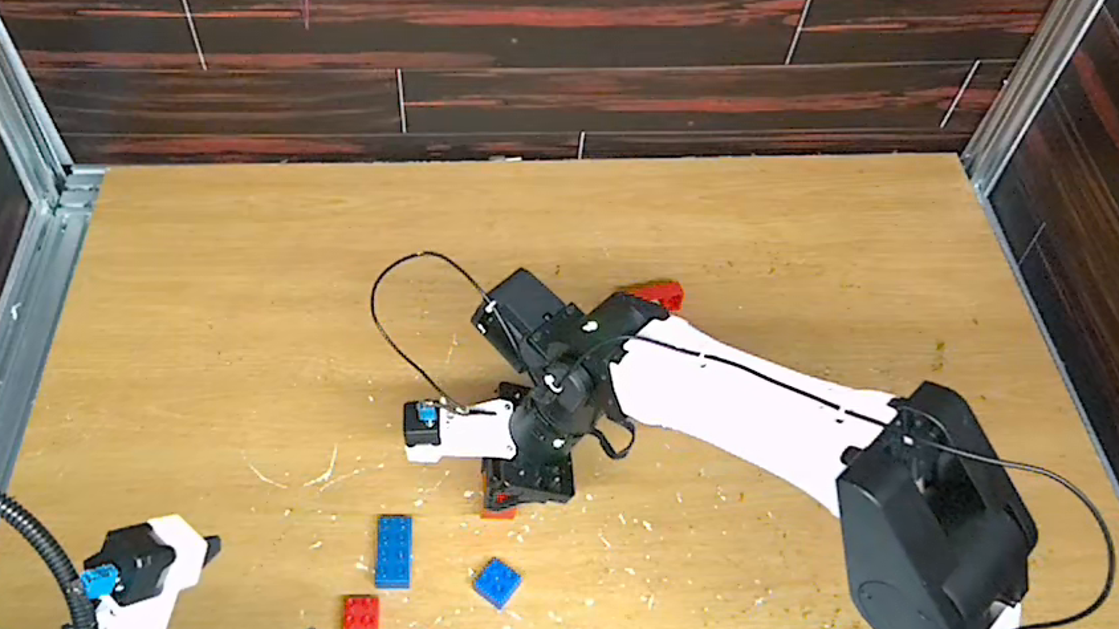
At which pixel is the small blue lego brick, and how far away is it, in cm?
(499, 580), 88.4 cm
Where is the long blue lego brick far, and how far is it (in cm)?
(391, 561), 89.5 cm
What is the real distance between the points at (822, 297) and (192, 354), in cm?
70.8
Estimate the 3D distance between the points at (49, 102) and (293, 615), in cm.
69.6
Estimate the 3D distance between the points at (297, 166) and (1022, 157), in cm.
90.1
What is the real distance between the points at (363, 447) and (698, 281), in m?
0.428
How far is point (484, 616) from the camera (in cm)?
89.1
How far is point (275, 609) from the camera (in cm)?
89.5
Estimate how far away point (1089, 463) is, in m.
0.987
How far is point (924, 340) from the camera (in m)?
1.075
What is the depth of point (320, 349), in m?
1.075
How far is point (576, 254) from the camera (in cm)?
115.7
